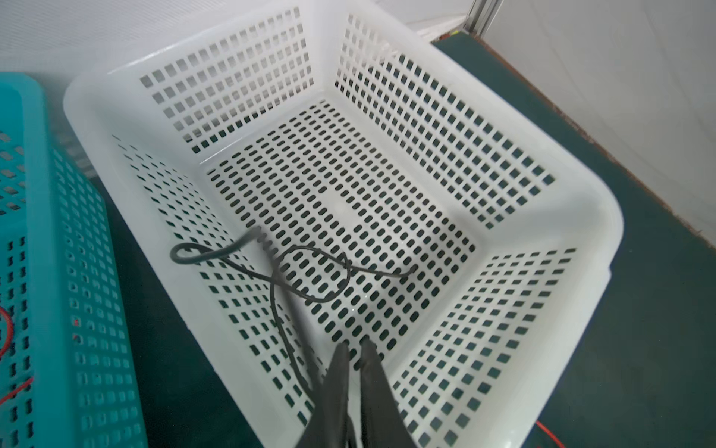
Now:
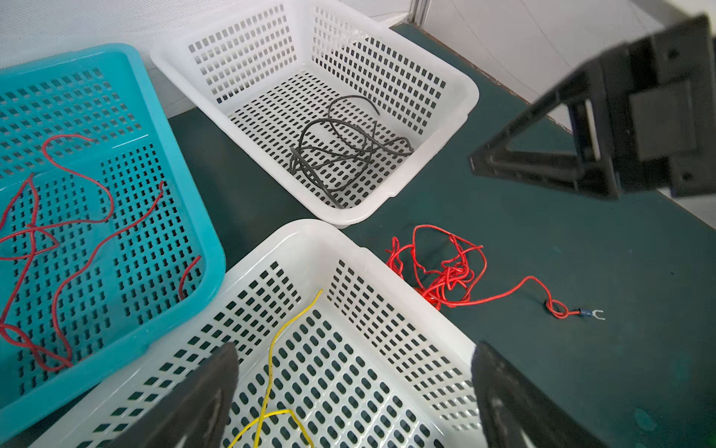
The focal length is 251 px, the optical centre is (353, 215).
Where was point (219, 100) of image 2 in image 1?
[196, 148]
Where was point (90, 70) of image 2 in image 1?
out of view
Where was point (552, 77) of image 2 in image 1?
[673, 141]
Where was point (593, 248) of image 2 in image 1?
out of view
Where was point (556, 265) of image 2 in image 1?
out of view
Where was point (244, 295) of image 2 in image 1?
out of view
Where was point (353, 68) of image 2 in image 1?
[395, 113]
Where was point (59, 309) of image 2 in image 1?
out of view
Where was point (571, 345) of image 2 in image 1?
out of view
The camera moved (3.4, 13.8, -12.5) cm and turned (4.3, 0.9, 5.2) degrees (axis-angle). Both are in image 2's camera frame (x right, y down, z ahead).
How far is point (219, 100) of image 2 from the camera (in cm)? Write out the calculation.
Same point in image 1: (196, 148)
Lens distortion: small, but non-square pixels can throw off triangulation
Depth by eye ≈ 39.5 cm
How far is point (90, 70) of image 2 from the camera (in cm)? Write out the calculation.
Same point in image 1: out of view, so can't triangulate
Depth by eye ≈ 30.4 cm
